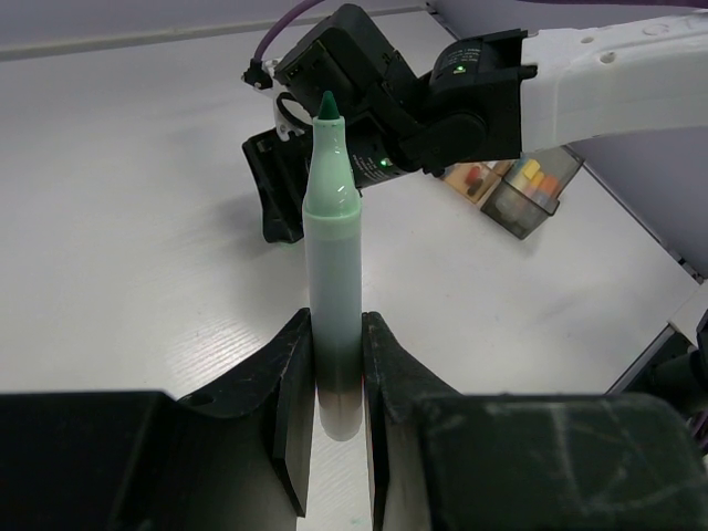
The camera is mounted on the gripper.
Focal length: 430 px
depth of the tray at (533,184)
Answer in cm. Just the number.
Answer: 59.4
depth of the pale green pen at (333,254)
Answer in cm. Just the number.
Answer: 10.2
how far apart the pale green pen at (333,254) and the tray at (533,184)
Answer in cm. Just the number.
Answer: 56.4
From the camera's point of view, is the spot at pixel (403,224) or the spot at pixel (136,232) farther away?
Answer: spot at pixel (403,224)
Give the 3D distance separating the spot at pixel (136,232) and the spot at pixel (366,295). Answer in cm. Just the number.
Answer: 24.3
Report the depth value at the spot at pixel (366,295). Answer in cm. Just the number.
Answer: 47.2
Depth of the spot at pixel (431,302) from the viewer? Answer in cm. Just the number.
Answer: 49.4
